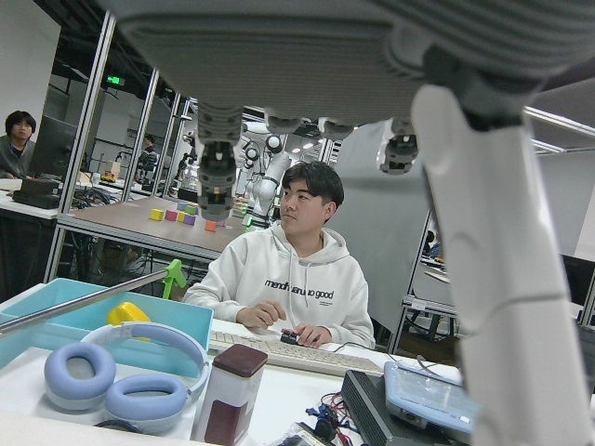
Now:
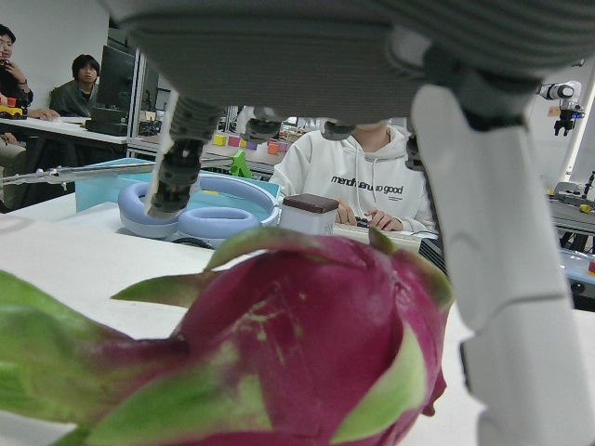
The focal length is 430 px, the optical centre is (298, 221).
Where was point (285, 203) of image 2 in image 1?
[215, 364]
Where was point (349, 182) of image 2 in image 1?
[282, 286]
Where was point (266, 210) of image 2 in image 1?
[196, 364]
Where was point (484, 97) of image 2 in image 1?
on the gripper
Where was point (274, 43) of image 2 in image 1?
on the gripper
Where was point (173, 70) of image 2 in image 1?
on the gripper
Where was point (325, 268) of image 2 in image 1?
out of view
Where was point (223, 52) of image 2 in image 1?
on the gripper
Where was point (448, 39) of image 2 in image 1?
on the gripper
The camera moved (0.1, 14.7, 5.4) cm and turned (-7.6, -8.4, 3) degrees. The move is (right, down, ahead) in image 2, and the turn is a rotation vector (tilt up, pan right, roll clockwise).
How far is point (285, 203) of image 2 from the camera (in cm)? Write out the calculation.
Same point in image 1: (215, 364)
Lens distortion: small
Without the rotation = (215, 364) rotated by (7.6, 8.4, -3) degrees = (287, 304)
Parallax in y = 304 - 203 = 101 px
Pixels from centre = 304 - 221 = 83 px
Depth = (focal length · move down - pixels from centre · move ahead) / parallax = (430 · 14.7 - 83 · 5.4) / 101 = (6321 - 448.2) / 101 = 5872.8 / 101 = 58.1 cm
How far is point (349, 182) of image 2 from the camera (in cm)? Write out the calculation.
Same point in image 1: (282, 286)
Lens distortion: small
Without the rotation = (282, 286) rotated by (7.6, 8.4, -3) degrees = (347, 228)
Parallax in y = 228 - 182 = 46 px
Pixels from centre = 228 - 221 = 7 px
Depth = (focal length · move down - pixels from centre · move ahead) / parallax = (430 · 14.7 - 7 · 5.4) / 46 = (6321 - 37.8) / 46 = 6283.2 / 46 = 136.6 cm
